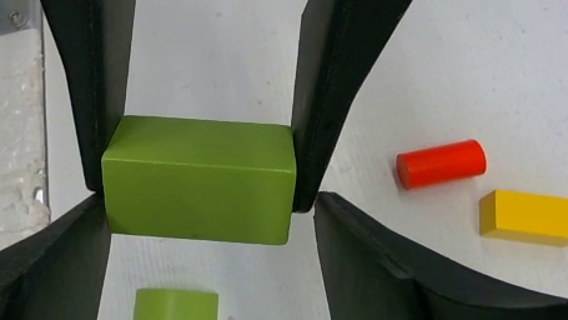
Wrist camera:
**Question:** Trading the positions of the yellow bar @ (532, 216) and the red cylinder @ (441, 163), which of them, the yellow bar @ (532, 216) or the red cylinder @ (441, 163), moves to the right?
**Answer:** the red cylinder

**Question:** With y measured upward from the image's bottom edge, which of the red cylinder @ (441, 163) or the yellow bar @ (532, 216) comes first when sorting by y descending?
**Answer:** the red cylinder

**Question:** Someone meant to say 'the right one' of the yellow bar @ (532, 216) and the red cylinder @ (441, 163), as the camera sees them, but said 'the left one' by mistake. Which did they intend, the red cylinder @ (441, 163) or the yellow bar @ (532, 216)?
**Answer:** the yellow bar

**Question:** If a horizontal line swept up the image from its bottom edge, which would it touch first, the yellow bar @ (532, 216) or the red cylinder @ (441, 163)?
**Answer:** the yellow bar

